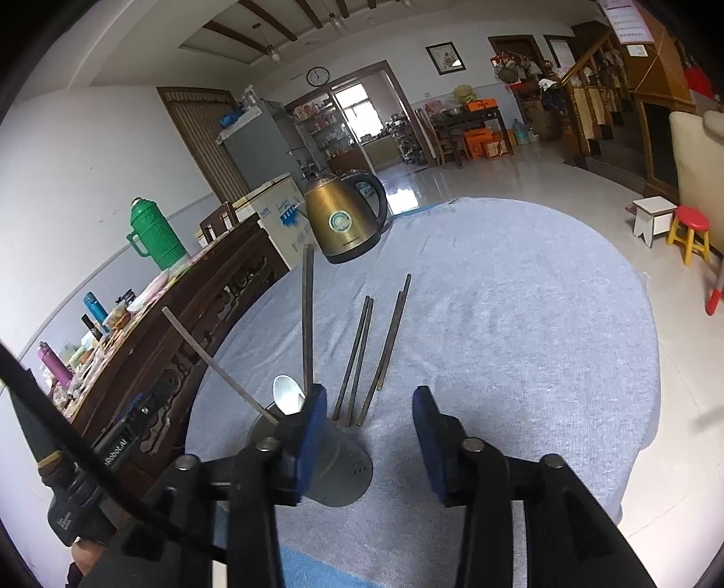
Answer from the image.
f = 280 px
- Tell me if the point at (492, 107) is nearer to the camera than 660 cm. (Y/N)
- Y
- In terms of depth, which comes first from the camera: the point at (459, 186) or the point at (218, 422)?
- the point at (218, 422)
- Tell me the distance from the viewpoint to the point at (547, 481).
- approximately 5.8 cm
- Would you say the point at (194, 257) is behind the point at (215, 120), depth-wise, from the camera's view? (Y/N)
- N
- What's the z-distance of the point at (336, 322) from the camera?
- approximately 48.7 cm
- What's the 3D distance the point at (336, 322) to the point at (547, 481)?
- approximately 44.3 cm
